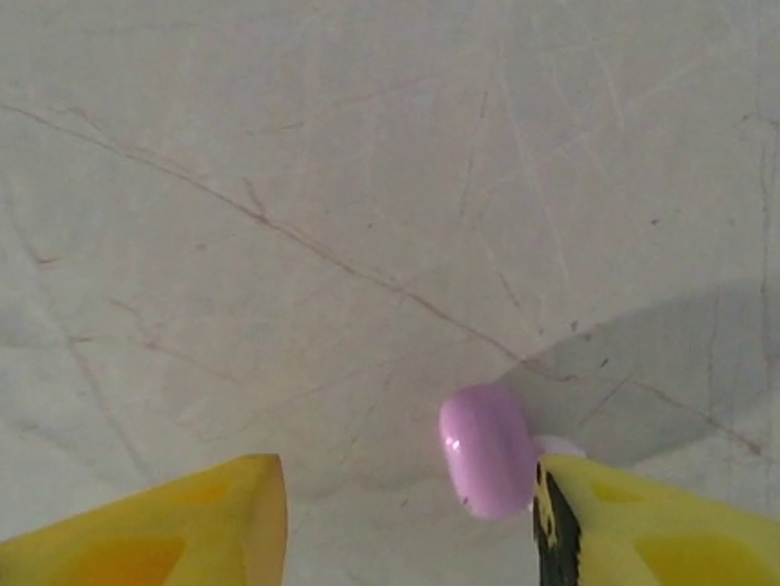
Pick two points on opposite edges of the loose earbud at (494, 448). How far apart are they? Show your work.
Real size: about 1.6 cm
Opposite edges: (455, 489), (525, 418)
Size in the image = sqrt((525 - 455)^2 + (489 - 418)^2) = 100 px
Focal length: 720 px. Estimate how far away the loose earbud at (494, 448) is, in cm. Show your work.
Distance = focal length * real size / size in the image = 720 * 1.6 / 100 = 11.5 cm
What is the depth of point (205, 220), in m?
0.12
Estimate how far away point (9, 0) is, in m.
0.12
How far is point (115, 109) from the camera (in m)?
0.12
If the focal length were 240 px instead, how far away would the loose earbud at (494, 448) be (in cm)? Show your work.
Distance = focal length * real size / size in the image = 240 * 1.6 / 100 = 3.8 cm
